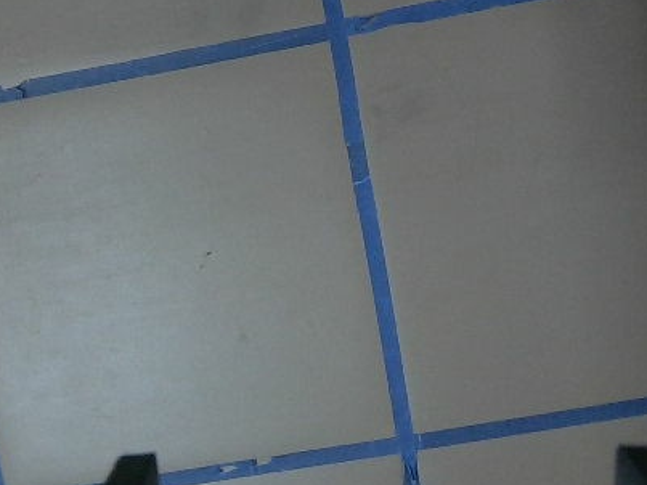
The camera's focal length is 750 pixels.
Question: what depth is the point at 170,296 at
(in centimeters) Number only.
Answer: 43.5

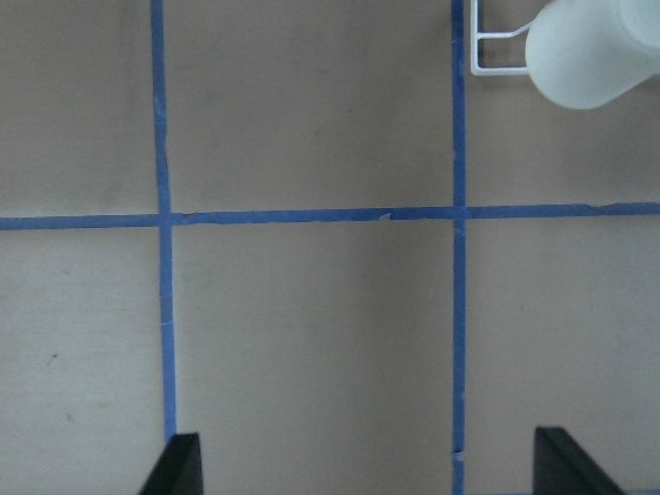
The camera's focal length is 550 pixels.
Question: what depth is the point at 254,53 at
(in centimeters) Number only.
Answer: 42.6

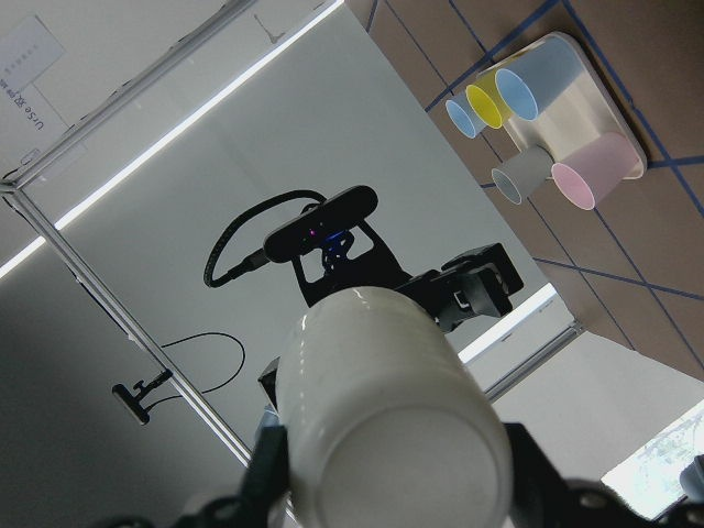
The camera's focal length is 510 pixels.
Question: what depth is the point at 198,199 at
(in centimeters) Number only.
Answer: 231.3

